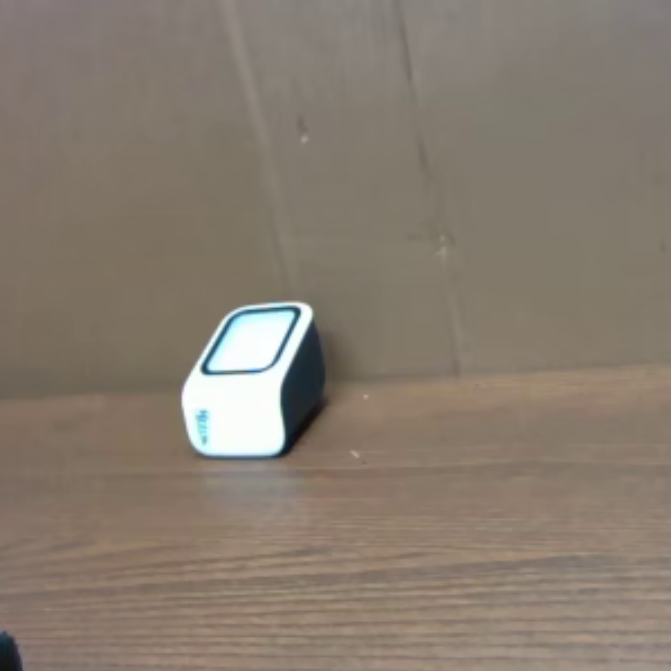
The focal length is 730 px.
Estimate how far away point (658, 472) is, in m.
0.462
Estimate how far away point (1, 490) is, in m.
0.617
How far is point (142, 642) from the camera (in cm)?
40.1
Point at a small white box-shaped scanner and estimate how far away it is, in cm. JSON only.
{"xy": [252, 396], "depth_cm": 56.2}
